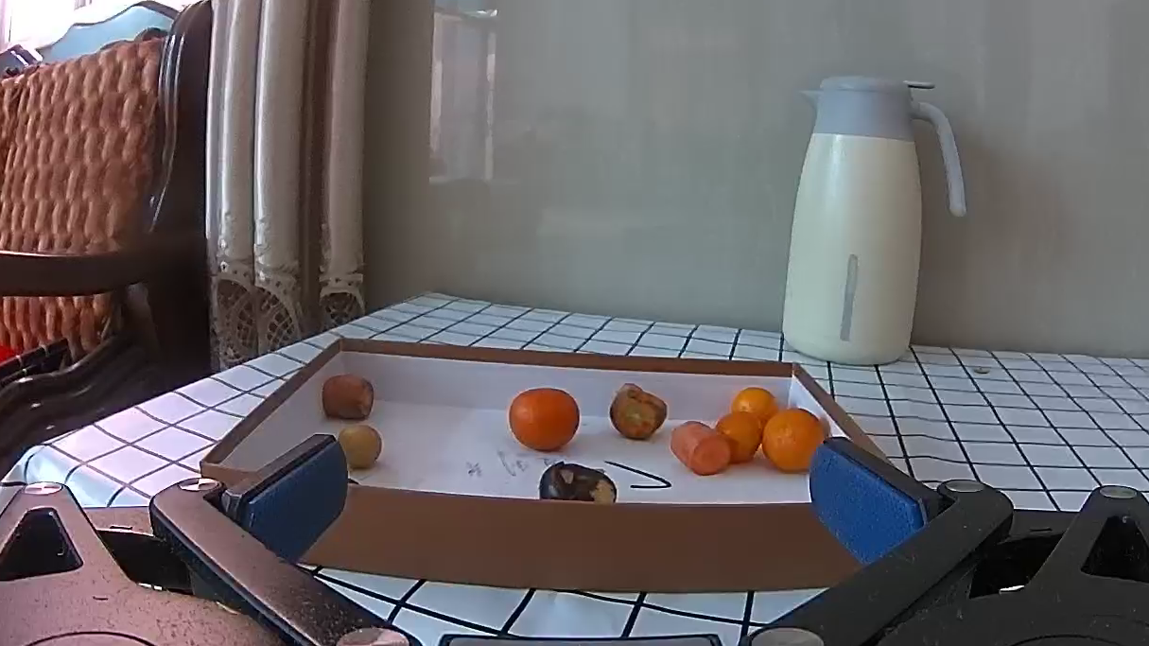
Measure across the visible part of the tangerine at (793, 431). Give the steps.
True size ≈ 3.8 cm
Edge pixels: (775, 466), (806, 410)
Size in pixels = √((806 - 775)² + (466 - 410)²) = 64 px
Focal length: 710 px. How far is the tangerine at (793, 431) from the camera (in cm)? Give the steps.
Distance from the camera = focal length × true size / size in pixels = 710 × 3.8 / 64 = 42.2 cm
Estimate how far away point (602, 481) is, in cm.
34.6
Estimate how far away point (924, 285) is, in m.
0.707
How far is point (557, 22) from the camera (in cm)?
79.0
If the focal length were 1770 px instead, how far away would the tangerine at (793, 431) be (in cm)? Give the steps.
Distance from the camera = focal length × true size / size in pixels = 1770 × 3.8 / 64 = 105.1 cm
